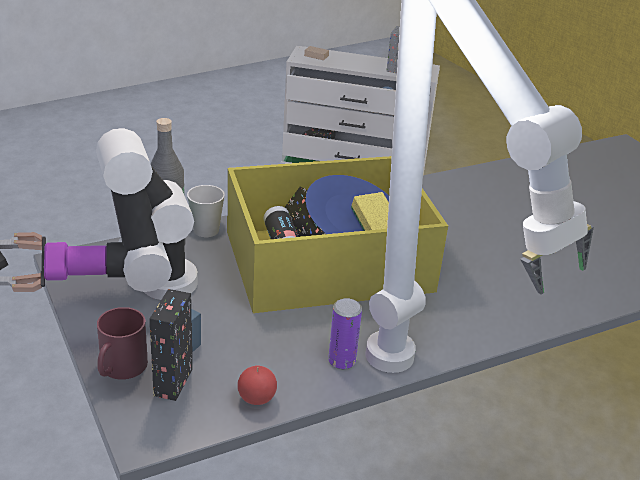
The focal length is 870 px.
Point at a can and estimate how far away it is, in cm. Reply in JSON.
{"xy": [344, 333], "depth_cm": 159.3}
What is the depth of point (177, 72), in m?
4.720
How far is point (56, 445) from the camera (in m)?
2.534
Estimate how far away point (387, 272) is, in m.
1.557
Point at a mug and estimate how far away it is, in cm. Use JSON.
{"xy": [122, 350], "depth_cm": 154.7}
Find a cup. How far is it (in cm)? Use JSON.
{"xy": [206, 209], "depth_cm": 192.9}
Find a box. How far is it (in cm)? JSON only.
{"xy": [171, 344], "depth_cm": 147.6}
